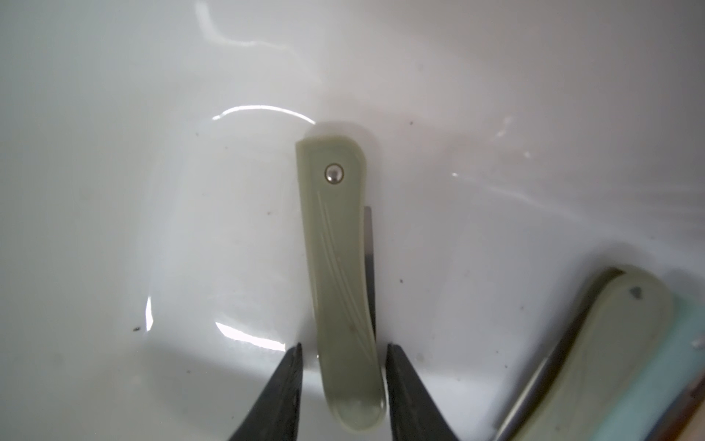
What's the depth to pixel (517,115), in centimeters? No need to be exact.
The estimated depth of pixel (517,115) from the camera is 8 centimeters.

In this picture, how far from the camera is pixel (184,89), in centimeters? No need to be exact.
Pixel (184,89) appears at a camera distance of 8 centimeters.

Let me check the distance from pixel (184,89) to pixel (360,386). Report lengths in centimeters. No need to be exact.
Pixel (360,386) lies at a distance from pixel (184,89) of about 11 centimeters.

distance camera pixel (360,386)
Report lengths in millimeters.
Looking through the camera, pixel (360,386) is about 87 millimeters away.

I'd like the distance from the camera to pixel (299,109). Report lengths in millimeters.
Looking through the camera, pixel (299,109) is about 82 millimeters away.

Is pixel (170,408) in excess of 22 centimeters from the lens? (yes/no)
no

